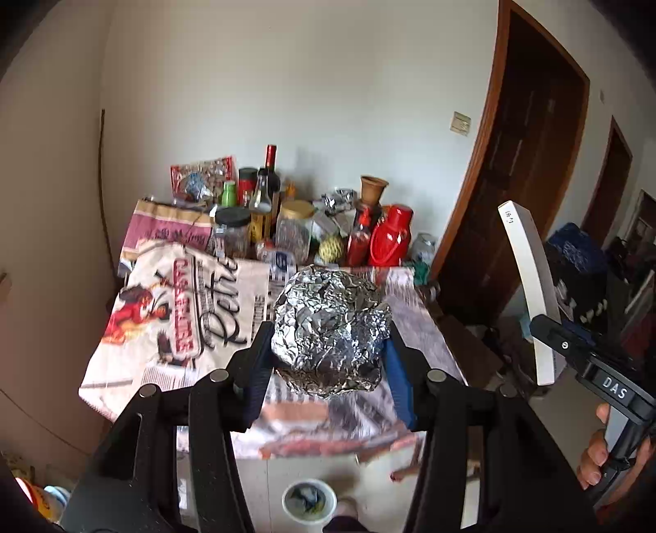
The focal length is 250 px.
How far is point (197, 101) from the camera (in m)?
0.632
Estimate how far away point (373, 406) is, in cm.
37.5
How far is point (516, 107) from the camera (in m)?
1.117
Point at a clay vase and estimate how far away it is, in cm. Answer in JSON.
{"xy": [372, 185], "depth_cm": 66.6}
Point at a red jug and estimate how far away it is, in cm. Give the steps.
Location: (390, 239)
Endpoints: (388, 266), (394, 205)
Size in the image = sqrt((394 - 388)**2 + (266 - 205)**2) = 61 px
Real size ~ 16.2 cm
Distance = focal length * real size / size in the image = 250 * 16.2 / 61 = 66.4 cm
